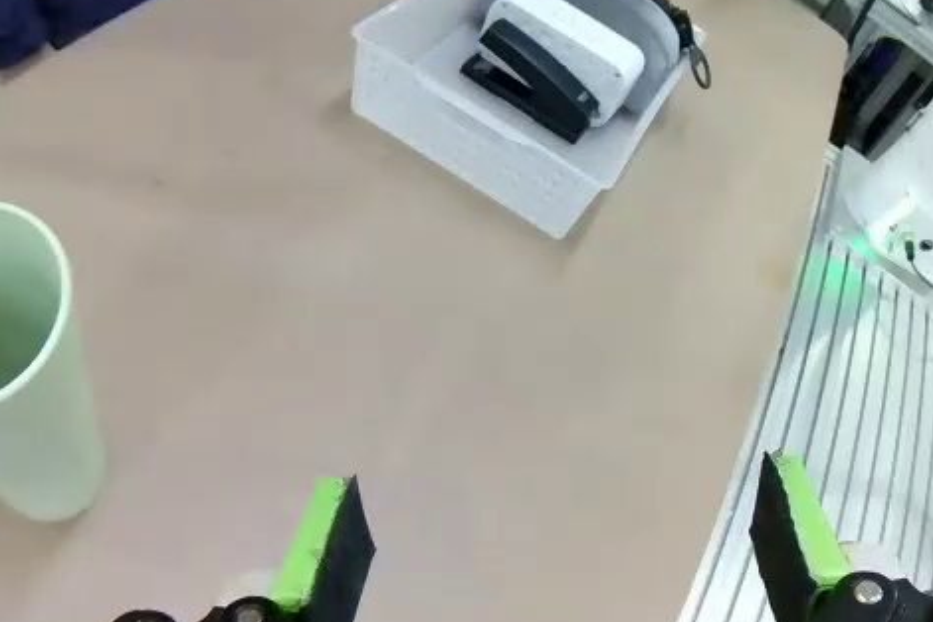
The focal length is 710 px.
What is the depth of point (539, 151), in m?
0.473
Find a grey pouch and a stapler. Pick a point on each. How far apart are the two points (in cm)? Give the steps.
Grey pouch: at (630, 8), depth ≈ 59.6 cm
Stapler: at (547, 56), depth ≈ 58.4 cm
Offset in the image plane ≈ 9.1 cm
Depth offset = 59.6 − 58.4 = 1.2 cm
Total distance = √(offset in the image plane² + depth offset²) = √(9.1² + 1.2²) = 9.2 cm
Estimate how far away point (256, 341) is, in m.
0.405
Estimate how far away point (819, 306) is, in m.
0.824
